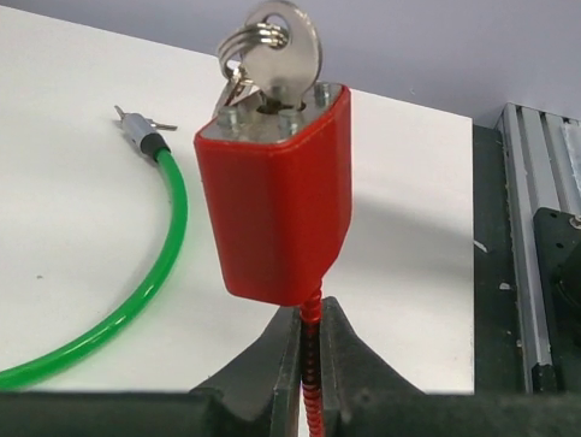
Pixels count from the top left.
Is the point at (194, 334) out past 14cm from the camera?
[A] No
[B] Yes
B

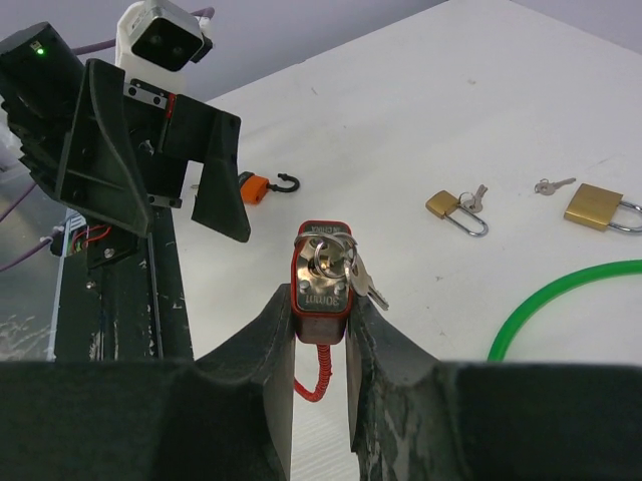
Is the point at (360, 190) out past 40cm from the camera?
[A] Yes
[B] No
A

